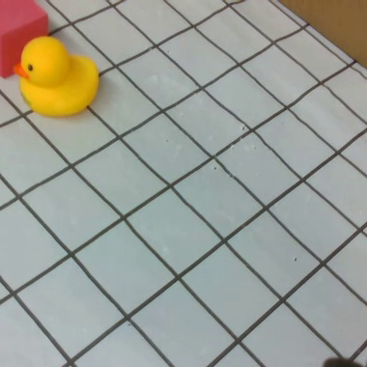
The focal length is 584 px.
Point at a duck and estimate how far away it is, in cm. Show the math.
Position in the image: (56, 74)
Opposite edges: (20, 59), (90, 102)
Span in pixels = sqrt((90 - 20)^2 + (102 - 59)^2) = 82 px
Physical span ≈ 4.9 cm
Distance from the camera = focal length * physical span / span in pixels = 584 * 4.9 / 82 = 34.9 cm
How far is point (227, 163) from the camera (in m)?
0.383
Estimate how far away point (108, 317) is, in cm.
31.6
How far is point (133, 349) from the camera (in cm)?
31.0
